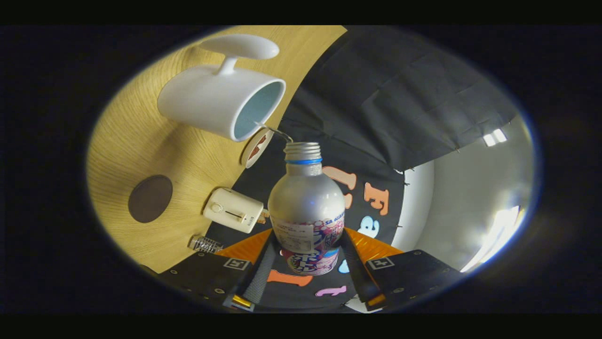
Question: Distance from camera: which is greater, the white ceramic cup at 214,101 or the surface at 422,153?
Answer: The surface at 422,153 sits farther back.

Question: More than 4.3 inches between the camera and the surface at 233,270?
Answer: No

Question: What depth does the camera see the surface at 345,139 at (inches)? A rough figure will do.
Answer: The surface at 345,139 sits about 40 inches away.

Question: What depth does the camera see the surface at 413,143 at (inches)? A rough figure will do.
Answer: Looks like 34 inches.

Question: What distance is the surface at 333,98 from the camera at (inches)? A rough figure will do.
Answer: Roughly 29 inches from the viewpoint.

Question: Depth estimate for the surface at 277,209, please. In inches, please. A rough figure will do.
Answer: I'd estimate 4 inches.

Question: Would you say the surface at 237,99 lies more than 1.9 inches from where the camera is?
Answer: Yes

